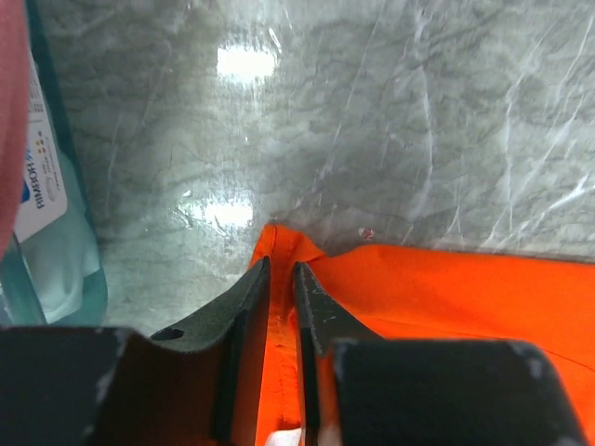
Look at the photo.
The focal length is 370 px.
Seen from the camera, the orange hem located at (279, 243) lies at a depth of 170mm.
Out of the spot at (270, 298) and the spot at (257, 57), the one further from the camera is the spot at (270, 298).
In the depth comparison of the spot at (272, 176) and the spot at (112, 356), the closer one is the spot at (112, 356).
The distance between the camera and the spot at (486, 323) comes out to 178mm.
